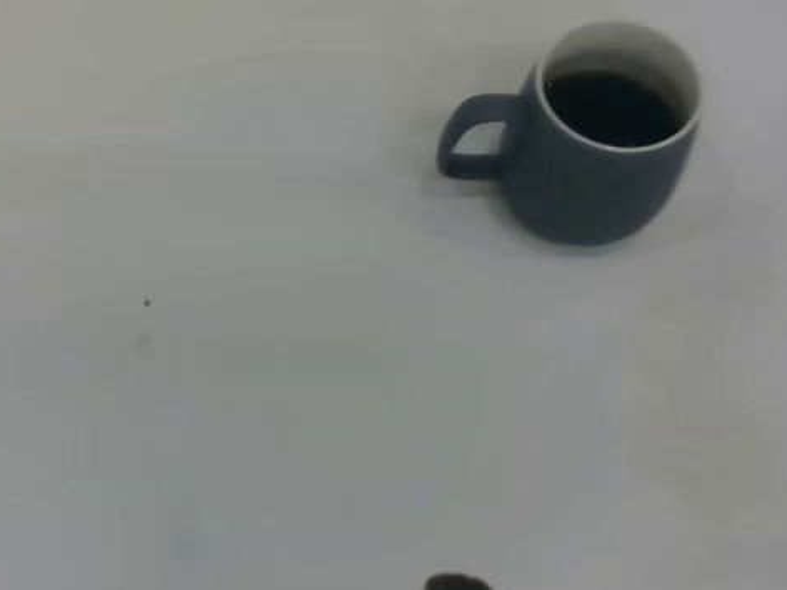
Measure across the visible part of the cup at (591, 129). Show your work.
True size ≈ 9.3 cm
Edges: (523, 85), (676, 184)
Size in the image = √((676 − 523)² + (184 − 85)²) = 182 px
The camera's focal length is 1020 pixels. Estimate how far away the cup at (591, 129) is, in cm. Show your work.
Depth = focal length × true size ÷ size in the image = 1020 × 9.3 ÷ 182 = 52.1 cm
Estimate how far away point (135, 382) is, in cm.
54.1
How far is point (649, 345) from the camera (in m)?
0.538
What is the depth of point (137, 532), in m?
0.510
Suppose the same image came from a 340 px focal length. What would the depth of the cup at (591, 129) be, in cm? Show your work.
Depth = focal length × true size ÷ size in the image = 340 × 9.3 ÷ 182 = 17.4 cm
